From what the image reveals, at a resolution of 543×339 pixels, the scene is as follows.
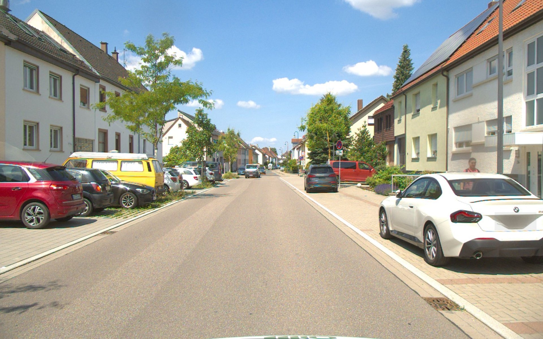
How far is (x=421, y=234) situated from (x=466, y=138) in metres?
17.7

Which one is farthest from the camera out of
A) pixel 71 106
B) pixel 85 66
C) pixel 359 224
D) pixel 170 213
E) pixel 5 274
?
pixel 85 66

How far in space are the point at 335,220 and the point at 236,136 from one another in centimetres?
5390

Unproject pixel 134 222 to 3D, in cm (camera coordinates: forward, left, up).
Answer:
(1332, 413, -155)

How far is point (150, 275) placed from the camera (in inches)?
260

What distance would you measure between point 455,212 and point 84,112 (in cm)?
2802

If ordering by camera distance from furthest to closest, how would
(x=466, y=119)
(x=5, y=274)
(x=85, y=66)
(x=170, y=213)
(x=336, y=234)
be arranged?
(x=85, y=66), (x=466, y=119), (x=170, y=213), (x=336, y=234), (x=5, y=274)

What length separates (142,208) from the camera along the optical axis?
680 inches

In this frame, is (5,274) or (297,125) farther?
(297,125)

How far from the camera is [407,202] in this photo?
857 centimetres

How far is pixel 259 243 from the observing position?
9.32m

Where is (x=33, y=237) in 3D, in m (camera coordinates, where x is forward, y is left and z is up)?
(10.27, 5.46, -1.51)

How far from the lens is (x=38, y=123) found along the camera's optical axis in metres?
24.1

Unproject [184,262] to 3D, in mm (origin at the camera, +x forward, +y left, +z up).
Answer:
(7305, 1465, -1467)

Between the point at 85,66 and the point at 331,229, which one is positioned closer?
the point at 331,229

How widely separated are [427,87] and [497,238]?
24464mm

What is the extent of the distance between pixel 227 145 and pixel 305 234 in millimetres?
54341

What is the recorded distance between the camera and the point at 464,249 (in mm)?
6528

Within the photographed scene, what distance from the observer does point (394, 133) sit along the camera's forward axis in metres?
37.2

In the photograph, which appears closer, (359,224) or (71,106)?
(359,224)

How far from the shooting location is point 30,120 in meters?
23.3

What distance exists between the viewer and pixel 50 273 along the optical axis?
6.91m

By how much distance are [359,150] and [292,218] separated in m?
31.2
